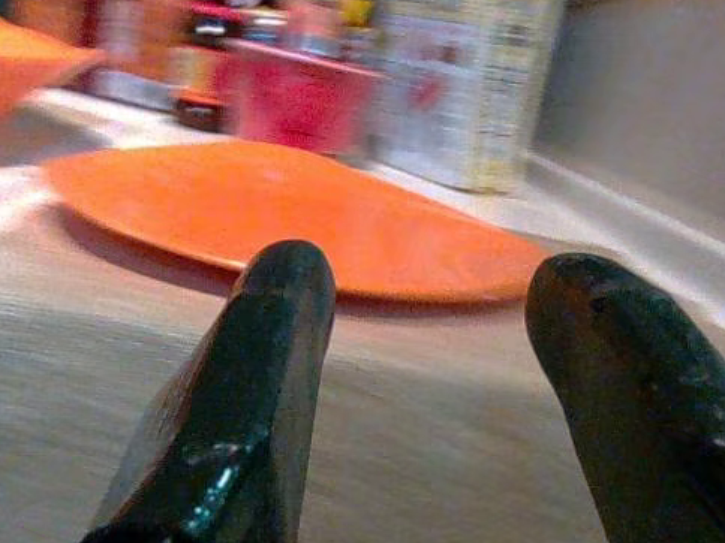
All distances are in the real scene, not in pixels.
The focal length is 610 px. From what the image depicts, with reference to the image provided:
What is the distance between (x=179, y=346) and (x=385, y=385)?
0.061 metres

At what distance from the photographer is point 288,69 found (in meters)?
0.431

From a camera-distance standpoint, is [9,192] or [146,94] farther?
[146,94]

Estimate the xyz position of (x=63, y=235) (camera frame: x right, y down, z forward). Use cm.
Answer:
(-10.7, -1.3, 22.0)

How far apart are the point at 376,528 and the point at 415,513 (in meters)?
0.014

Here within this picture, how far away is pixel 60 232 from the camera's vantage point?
223mm

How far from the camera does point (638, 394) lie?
6.8 cm

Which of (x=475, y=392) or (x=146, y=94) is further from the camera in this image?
(x=146, y=94)

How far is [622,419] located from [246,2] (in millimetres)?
561

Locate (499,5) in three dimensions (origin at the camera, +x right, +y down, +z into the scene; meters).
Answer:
(0.107, -0.208, 0.457)

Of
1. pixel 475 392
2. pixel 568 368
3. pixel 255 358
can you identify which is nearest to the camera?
pixel 255 358

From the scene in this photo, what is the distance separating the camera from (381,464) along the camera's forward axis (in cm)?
19.3

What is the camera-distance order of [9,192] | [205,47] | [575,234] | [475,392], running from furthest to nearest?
1. [205,47]
2. [575,234]
3. [9,192]
4. [475,392]

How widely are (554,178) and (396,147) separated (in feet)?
0.516

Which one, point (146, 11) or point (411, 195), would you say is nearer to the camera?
point (411, 195)

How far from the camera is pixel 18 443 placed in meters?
0.184

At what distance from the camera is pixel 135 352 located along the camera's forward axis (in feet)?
0.572

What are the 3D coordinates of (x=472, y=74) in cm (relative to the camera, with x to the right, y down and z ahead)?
(9.0, -16.2, 48.3)

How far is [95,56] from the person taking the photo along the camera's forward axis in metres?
0.309

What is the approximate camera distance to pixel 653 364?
68 millimetres

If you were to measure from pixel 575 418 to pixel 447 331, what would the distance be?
0.402 feet

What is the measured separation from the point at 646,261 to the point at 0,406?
35.9cm

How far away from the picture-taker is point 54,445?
185 millimetres
